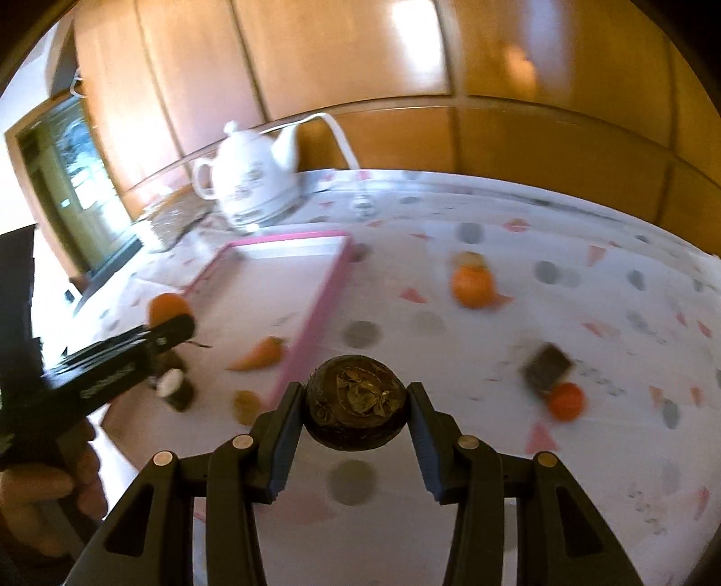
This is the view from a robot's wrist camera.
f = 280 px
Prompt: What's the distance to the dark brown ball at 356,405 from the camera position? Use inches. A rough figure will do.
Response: 4

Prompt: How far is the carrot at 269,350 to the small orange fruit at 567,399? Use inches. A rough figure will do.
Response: 9

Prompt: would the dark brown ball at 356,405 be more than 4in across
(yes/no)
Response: No.

